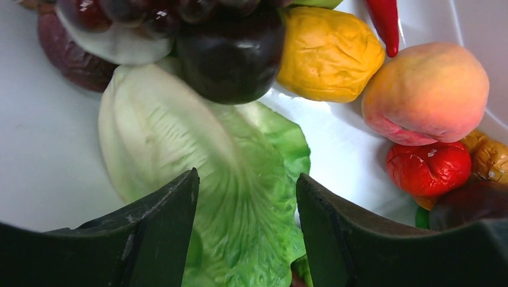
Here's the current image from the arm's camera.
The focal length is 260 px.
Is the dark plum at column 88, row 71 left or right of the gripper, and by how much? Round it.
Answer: 10 centimetres to the left
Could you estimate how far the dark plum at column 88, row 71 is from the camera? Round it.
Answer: ~16 centimetres
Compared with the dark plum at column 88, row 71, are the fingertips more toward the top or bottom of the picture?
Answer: bottom
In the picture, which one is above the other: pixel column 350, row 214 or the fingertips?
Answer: the fingertips
